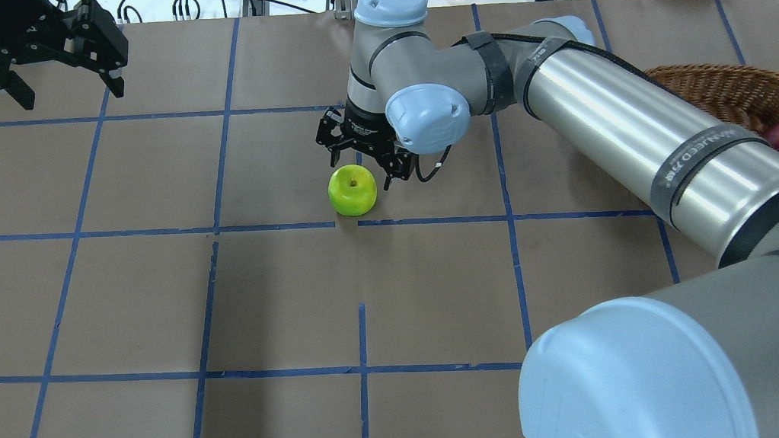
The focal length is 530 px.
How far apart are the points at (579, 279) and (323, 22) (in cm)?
69.0
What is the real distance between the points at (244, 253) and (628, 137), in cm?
61.6
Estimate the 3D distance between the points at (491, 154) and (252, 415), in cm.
58.0
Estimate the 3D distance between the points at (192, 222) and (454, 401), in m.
0.511
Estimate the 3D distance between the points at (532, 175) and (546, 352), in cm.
69.8
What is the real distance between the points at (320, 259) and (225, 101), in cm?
37.2
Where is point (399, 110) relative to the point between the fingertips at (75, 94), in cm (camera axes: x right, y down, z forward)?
32.5, 1.7, -0.6
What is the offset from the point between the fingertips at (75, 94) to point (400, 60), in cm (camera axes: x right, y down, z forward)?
32.7, -3.6, 0.3
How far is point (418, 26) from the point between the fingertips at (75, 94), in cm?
35.9
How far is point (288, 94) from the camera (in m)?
1.000
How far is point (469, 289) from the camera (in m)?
0.831
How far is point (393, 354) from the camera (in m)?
0.793
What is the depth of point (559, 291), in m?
0.823
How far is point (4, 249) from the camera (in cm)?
90.2
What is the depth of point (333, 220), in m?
0.894
